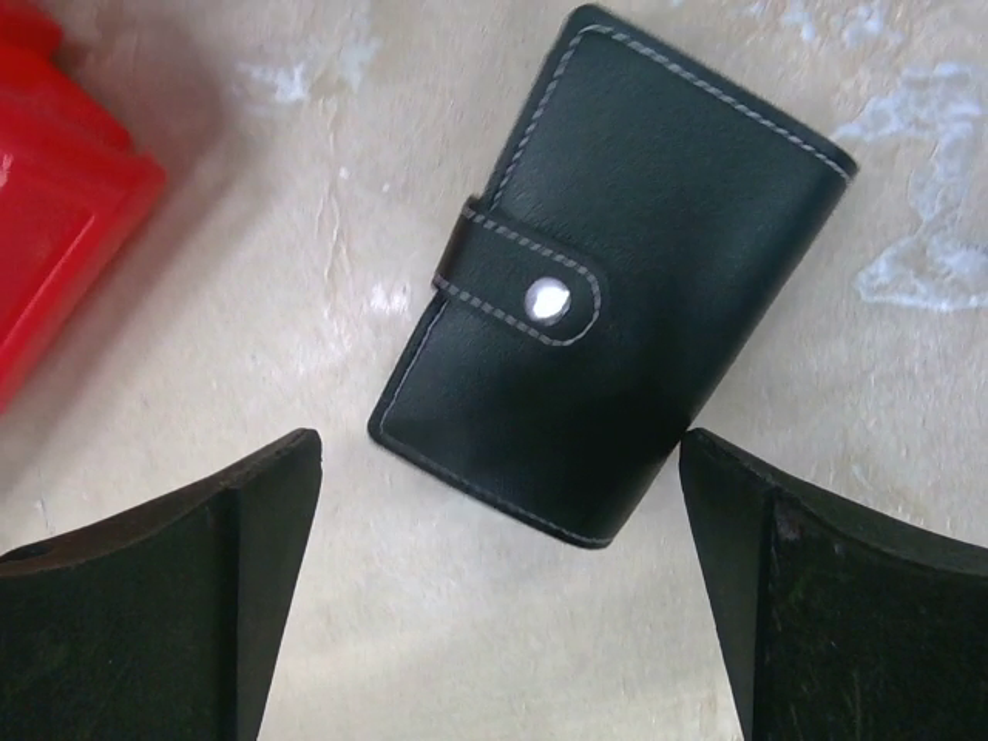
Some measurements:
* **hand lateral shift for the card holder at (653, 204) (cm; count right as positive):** 3
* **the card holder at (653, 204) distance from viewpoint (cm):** 13
